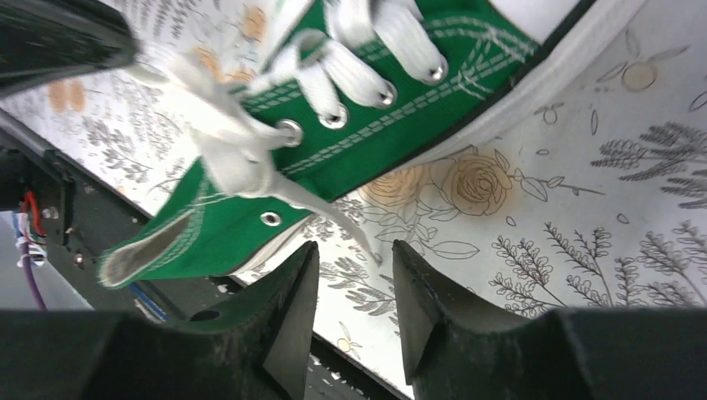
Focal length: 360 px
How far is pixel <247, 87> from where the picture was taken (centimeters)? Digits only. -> 12.7
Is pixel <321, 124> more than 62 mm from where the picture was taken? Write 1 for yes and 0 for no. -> 1
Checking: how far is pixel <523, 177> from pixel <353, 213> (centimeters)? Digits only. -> 8.2
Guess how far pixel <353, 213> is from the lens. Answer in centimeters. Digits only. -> 18.7
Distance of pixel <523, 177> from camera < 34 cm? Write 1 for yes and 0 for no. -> 1
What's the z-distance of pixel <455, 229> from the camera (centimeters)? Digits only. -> 16.0
